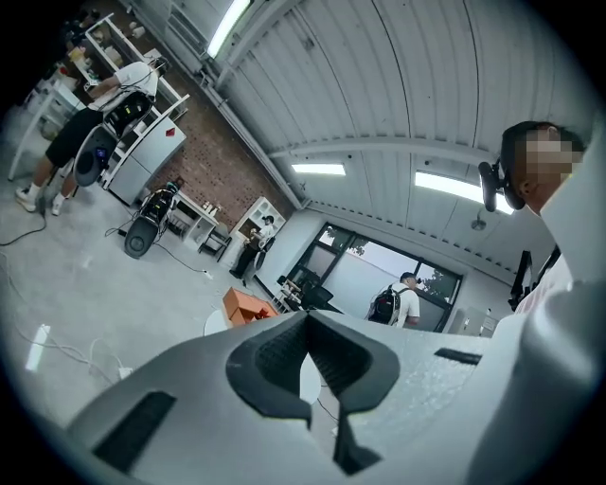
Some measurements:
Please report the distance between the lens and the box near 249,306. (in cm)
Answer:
That's 53.9 centimeters.
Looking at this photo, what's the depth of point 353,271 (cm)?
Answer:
It's roughly 313.8 centimeters from the lens.
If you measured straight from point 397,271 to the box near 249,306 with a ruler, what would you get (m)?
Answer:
Around 3.133 meters.
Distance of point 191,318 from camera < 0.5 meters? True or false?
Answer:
False.
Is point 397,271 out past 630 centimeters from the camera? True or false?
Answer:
False.
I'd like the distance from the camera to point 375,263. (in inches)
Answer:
Roughly 118.6 inches from the viewpoint.
